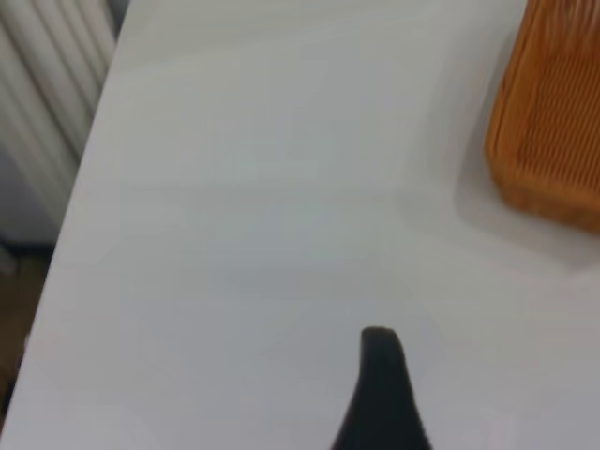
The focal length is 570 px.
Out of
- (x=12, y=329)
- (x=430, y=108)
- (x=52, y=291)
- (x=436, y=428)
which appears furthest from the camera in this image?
(x=12, y=329)

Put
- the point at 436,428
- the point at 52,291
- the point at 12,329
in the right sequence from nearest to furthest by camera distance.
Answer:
the point at 436,428, the point at 52,291, the point at 12,329

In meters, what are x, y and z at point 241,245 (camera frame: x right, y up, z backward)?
(-0.067, -0.014, -0.588)

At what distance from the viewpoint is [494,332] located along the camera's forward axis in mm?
537

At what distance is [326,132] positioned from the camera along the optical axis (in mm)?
654

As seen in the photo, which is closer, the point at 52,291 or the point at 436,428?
the point at 436,428

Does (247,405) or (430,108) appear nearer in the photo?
(247,405)

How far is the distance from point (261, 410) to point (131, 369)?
0.125 meters

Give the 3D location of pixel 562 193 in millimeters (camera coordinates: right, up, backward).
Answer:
(223, 33, -505)

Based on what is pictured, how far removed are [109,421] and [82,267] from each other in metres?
0.158

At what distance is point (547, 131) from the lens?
63.2 cm

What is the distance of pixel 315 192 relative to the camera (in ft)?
2.021

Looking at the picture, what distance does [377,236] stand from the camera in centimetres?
58.8

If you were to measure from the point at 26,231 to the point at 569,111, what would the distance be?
3.940ft

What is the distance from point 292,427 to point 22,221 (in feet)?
3.451

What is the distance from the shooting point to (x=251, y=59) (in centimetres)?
71.1

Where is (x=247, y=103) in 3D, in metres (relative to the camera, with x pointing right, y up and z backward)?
(-0.070, 0.151, -0.678)

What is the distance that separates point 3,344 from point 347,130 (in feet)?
3.724

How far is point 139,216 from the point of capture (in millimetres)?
608

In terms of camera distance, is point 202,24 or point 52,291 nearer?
point 52,291

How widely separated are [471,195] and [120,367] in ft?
1.275

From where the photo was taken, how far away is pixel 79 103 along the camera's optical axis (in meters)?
0.765

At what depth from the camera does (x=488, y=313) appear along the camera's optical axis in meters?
0.545
